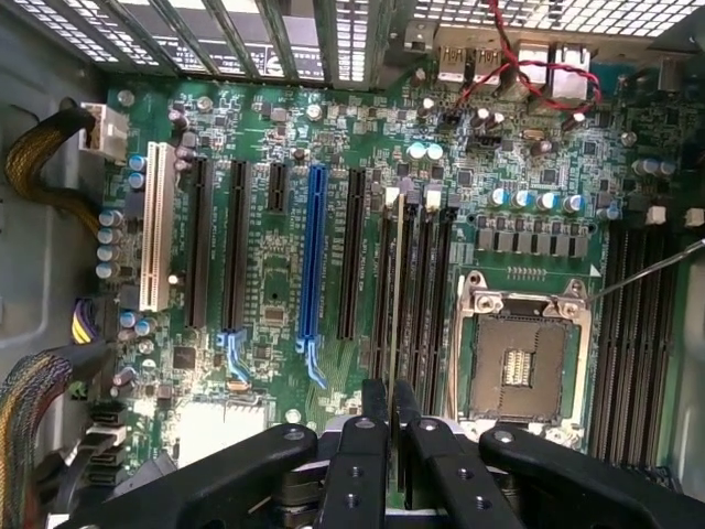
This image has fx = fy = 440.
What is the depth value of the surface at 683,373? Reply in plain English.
The camera sees the surface at 683,373 at a depth of 9.3 in.

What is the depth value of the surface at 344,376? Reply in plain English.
The camera sees the surface at 344,376 at a depth of 9.2 in.

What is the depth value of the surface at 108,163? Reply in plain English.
The camera sees the surface at 108,163 at a depth of 8.9 in.

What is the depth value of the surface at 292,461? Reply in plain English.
The camera sees the surface at 292,461 at a depth of 3.7 in.

